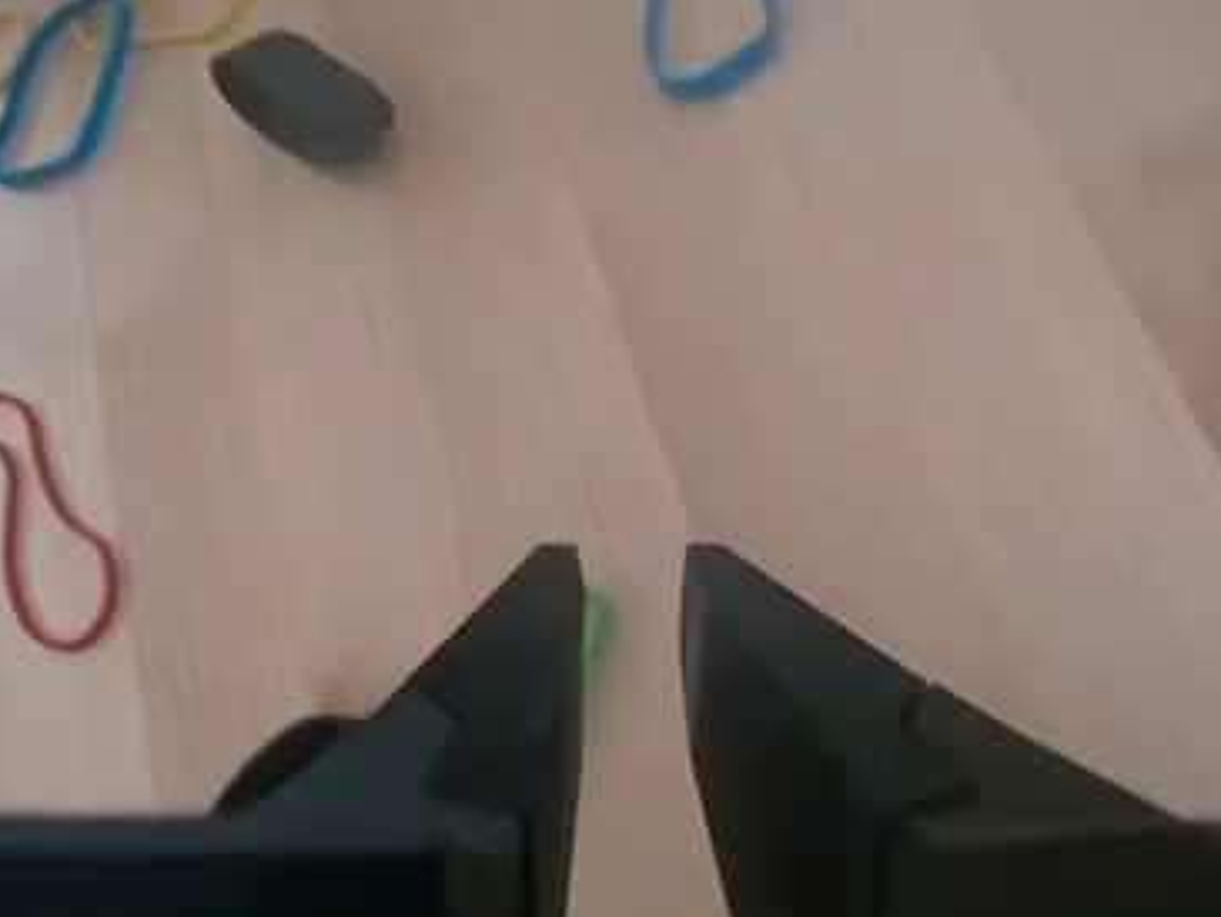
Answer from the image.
Across, is the small dark block at x=299, y=92 bigger than 1 cm? yes
What would the small dark block at x=299, y=92 measure tip to tip? Estimated 4.8 cm.
What's the z-distance of the small dark block at x=299, y=92 from the camera? Maybe 27.4 cm.
